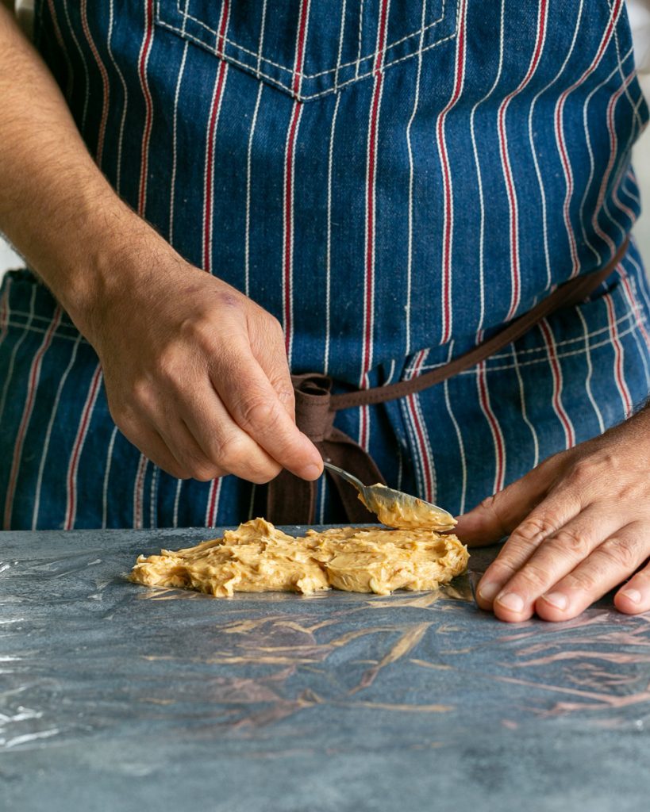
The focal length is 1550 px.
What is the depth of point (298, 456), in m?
0.783
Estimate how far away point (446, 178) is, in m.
0.891
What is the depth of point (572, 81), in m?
0.906
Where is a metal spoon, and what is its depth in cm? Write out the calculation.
Pixel: (397, 506)
Edge pixels: (323, 464), (450, 529)
Apparent span = sqrt((450 - 323)**2 + (529 - 464)**2) = 143 px
Actual span ~ 7.7 cm
Distance from the camera = focal length * actual span / apparent span = 1550 * 7.7 / 143 = 83.5 cm
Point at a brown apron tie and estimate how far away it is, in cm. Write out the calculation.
Pixel: (356, 459)
Edge pixels: (267, 498), (627, 242)
Apparent span = sqrt((627 - 267)**2 + (498 - 242)**2) = 442 px
Actual span ~ 26.4 cm
Distance from the camera = focal length * actual span / apparent span = 1550 * 26.4 / 442 = 92.6 cm
